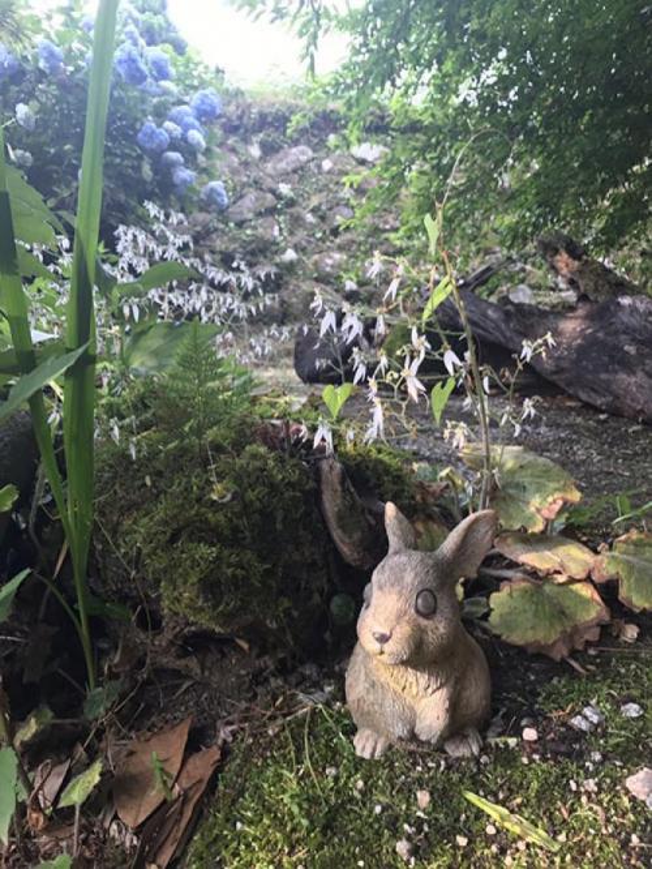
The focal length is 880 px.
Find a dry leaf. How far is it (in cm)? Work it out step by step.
Location: (142, 774)
Opposite edges: (120, 818), (189, 716)
Size in the image = sqrt((189 - 120)**2 + (818 - 716)**2) = 123 px
Physical size ~ 6.7 cm
Distance from the camera = focal length * physical size / size in the image = 880 * 6.7 / 123 = 47.9 cm
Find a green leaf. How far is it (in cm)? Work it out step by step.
Location: (548, 615)
Opposite edges: (492, 612), (608, 619)
Size in the image = sqrt((608 - 492)**2 + (619 - 612)**2) = 116 px
Physical size ~ 6.5 cm
Distance from the camera = focal length * physical size / size in the image = 880 * 6.5 / 116 = 49.3 cm
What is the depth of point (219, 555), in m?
0.485
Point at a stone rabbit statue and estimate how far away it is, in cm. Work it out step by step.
Location: (419, 643)
Opposite edges: (408, 737), (466, 518)
Size in the image = sqrt((466 - 408)**2 + (737 - 518)**2) = 227 px
Physical size ~ 11.6 cm
Distance from the camera = focal length * physical size / size in the image = 880 * 11.6 / 227 = 45.0 cm
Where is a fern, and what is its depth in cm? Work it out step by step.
Location: (202, 389)
Opposite edges: (198, 450), (211, 330)
Size in the image = sqrt((211 - 198)**2 + (450 - 330)**2) = 121 px
Physical size ~ 7.2 cm
Distance from the camera = focal length * physical size / size in the image = 880 * 7.2 / 121 = 52.4 cm
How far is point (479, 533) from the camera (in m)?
0.451
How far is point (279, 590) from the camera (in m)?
0.505
